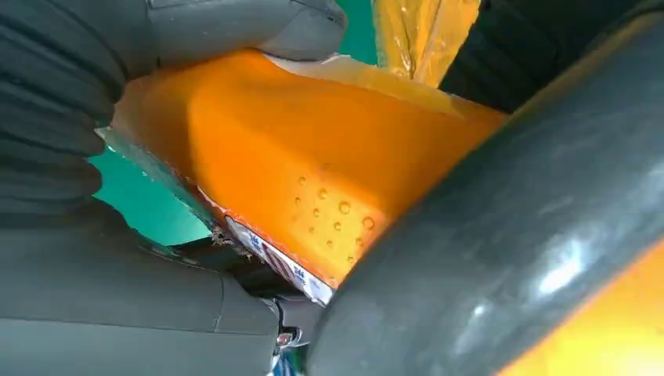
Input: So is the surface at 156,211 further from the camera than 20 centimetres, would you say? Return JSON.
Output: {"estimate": true}
